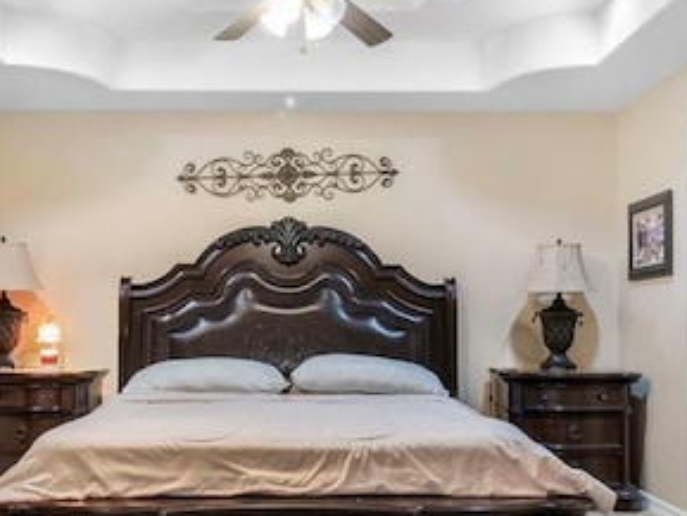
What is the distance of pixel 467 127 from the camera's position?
548 centimetres

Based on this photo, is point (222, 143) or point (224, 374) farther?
point (222, 143)

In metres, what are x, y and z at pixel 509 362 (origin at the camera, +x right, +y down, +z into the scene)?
(1.05, 0.67, 5.37)

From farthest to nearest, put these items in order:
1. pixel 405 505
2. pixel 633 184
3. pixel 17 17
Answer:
pixel 633 184
pixel 17 17
pixel 405 505

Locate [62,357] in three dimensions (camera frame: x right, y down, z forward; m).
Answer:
(-1.77, 0.63, 5.20)

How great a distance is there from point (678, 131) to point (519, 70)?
0.91m

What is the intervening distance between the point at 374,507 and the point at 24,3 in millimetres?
3149

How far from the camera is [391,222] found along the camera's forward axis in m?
5.41

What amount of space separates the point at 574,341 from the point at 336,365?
5.33 feet

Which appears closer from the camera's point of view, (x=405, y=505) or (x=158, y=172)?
(x=405, y=505)

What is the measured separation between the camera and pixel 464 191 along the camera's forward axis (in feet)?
17.9

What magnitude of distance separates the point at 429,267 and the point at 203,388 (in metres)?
1.73

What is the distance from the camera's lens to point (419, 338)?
515 centimetres

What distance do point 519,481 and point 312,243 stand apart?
101 inches

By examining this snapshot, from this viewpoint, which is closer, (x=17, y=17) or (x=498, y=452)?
(x=498, y=452)

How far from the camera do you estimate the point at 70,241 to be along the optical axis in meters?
5.27

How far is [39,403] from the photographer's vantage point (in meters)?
4.62

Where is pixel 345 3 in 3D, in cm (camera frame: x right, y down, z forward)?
(0, -97, 328)

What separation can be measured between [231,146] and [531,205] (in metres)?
1.95

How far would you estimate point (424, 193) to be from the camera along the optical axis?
17.8 ft

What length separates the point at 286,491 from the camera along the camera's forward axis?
288cm

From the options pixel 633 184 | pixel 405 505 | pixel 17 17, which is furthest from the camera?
pixel 633 184

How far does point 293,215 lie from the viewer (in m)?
5.36
